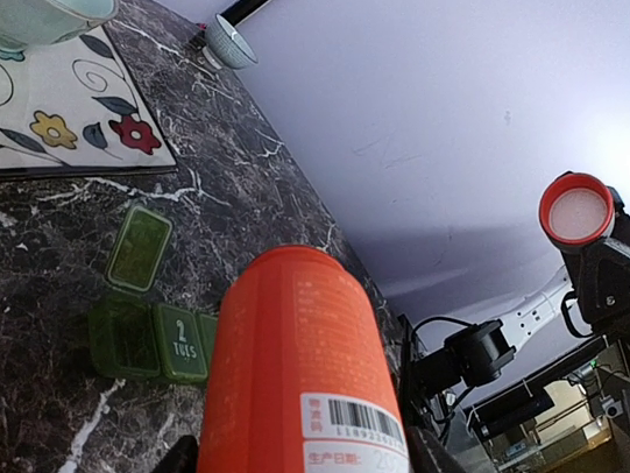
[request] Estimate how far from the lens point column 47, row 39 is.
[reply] roughly 7.0 inches
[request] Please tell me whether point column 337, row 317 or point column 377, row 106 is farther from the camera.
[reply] point column 377, row 106
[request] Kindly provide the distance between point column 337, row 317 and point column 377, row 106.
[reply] roughly 28.0 inches
